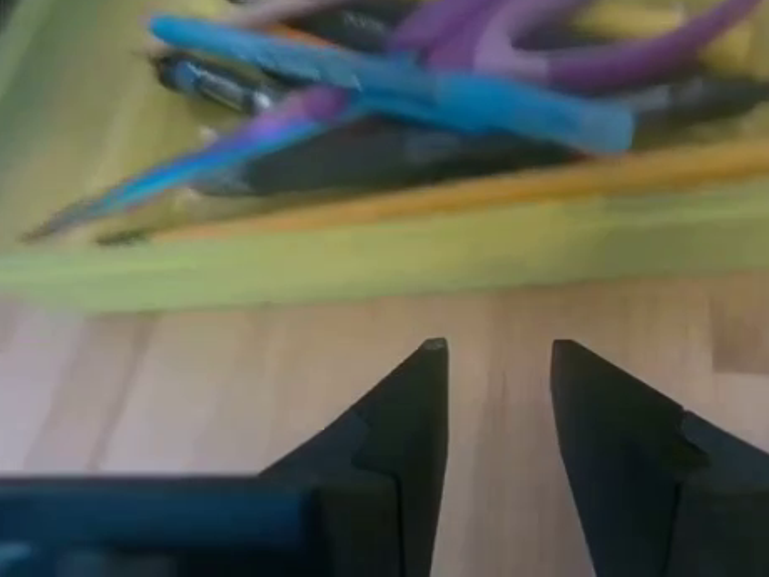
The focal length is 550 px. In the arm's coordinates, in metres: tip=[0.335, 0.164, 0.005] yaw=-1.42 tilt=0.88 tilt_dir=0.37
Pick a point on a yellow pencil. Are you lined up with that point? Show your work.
Yellow pencil: at (679, 168)
Going straight down, the gripper lands at: (520, 390)
Error right in the image ≈ 0.037 m
Error up in the image ≈ 0.031 m
Image right, in the arm's axes = (cos(yaw), sin(yaw)) = (cos(-1.42), sin(-1.42)) = (0.150, -0.989)
Image up, in the arm's axes = (-sin(yaw), cos(yaw)) = (0.989, 0.150)
Move = error right × image right + error up × image up = 0.037 × (0.150, -0.989) + 0.031 × (0.989, 0.150) = (0.036, -0.032) m
Goal = tip + move = (0.335, 0.164) + (0.036, -0.032) = (0.371, 0.132) m
Distance to move = √(0.036² + (-0.032)²) = 0.048 m
Lined up (within 0.02 m)? 0.048 ≥ 0.02, so no
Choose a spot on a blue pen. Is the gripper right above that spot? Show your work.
Blue pen: at (488, 97)
Going straight down, the gripper lands at: (520, 390)
Error right in the image ≈ 0.001 m
Error up in the image ≈ 0.056 m
Image right, in the arm's axes = (cos(yaw), sin(yaw)) = (cos(-1.42), sin(-1.42)) = (0.150, -0.989)
Image up, in the arm's axes = (-sin(yaw), cos(yaw)) = (0.989, 0.150)
Move = error right × image right + error up × image up = 0.001 × (0.150, -0.989) + 0.056 × (0.989, 0.150) = (0.056, 0.007) m
Goal = tip + move = (0.335, 0.164) + (0.056, 0.007) = (0.391, 0.171) m
Distance to move = √(0.056² + 0.007²) = 0.056 m
Lined up (within 0.02 m)? 0.056 ≥ 0.02, so no
